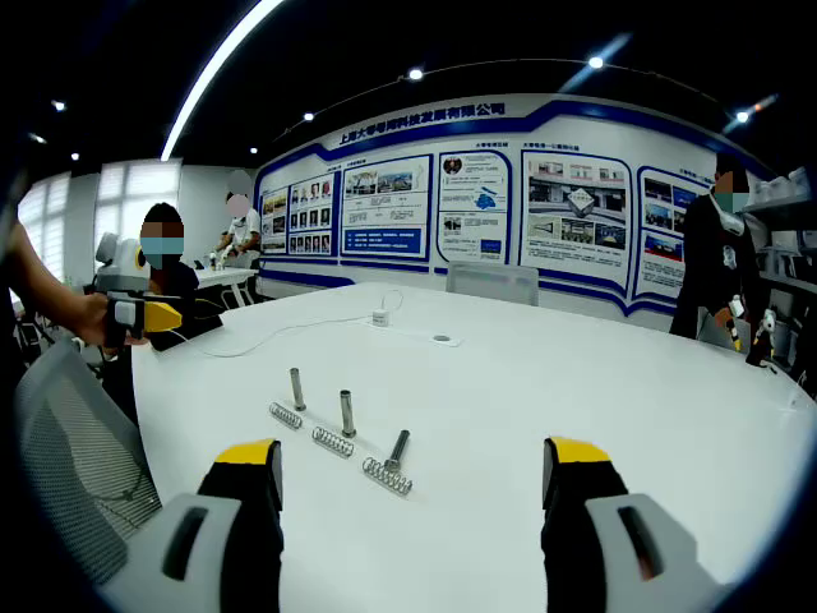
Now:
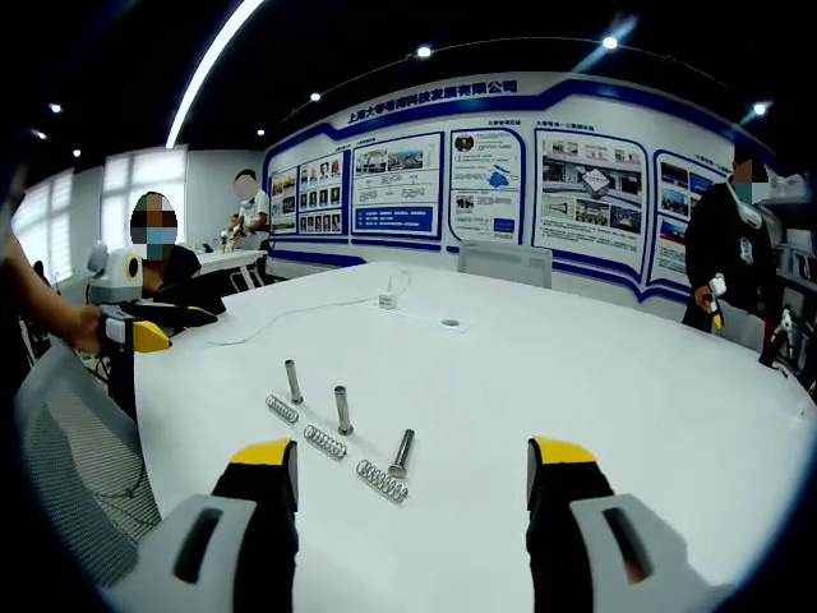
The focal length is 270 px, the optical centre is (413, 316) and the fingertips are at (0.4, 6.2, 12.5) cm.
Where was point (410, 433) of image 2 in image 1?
[405, 433]
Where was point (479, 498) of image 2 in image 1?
[476, 490]
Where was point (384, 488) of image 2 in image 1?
[390, 482]
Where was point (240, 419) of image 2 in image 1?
[240, 426]
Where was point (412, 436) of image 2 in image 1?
[407, 436]
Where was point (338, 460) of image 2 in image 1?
[346, 458]
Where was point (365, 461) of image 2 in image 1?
[370, 458]
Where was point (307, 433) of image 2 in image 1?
[315, 434]
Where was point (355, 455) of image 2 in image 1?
[360, 453]
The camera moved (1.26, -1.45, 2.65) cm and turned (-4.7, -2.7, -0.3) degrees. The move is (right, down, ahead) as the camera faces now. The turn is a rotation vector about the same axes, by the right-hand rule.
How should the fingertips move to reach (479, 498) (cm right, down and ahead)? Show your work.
In image 1: (476, 490)
Lens distortion: too large to triangulate
Depth by eye ≈ 19.0 cm
Right of the camera ≈ 5.7 cm
Down from the camera ≈ 15.8 cm
Offset = (right, down, depth) - fingertips = (5.7, 15.8, 19.0) - (0.4, 6.2, 12.5) = (5.3, 9.6, 6.5) cm
Between the fingers? no
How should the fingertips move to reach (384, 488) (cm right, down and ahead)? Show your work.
In image 1: (390, 482)
Lens distortion: significant, but it mostly cancels in the depth
Without the rotation = (390, 482) rotated by (4.7, 2.7, 0.3) degrees = (403, 452)
Shift in y = 452 - 488 = -36 px
Pixels from centre = 452 - 316 = 136 px
Depth = (focal length × move down - pixels from centre × move ahead) / shift = (270 × (-1.45) - 136 × 2.65) / (-36) = (-391.5 - 360.4) / (-36) = -751.9 / (-36) = 20.9 cm
Right of the camera ≈ -2.6 cm
Down from the camera ≈ 15.7 cm
Offset = (right, down, depth) - fingertips = (-2.6, 15.7, 20.9) - (0.4, 6.2, 12.5) = (-3.0, 9.5, 8.4) cm
Between the fingers? no
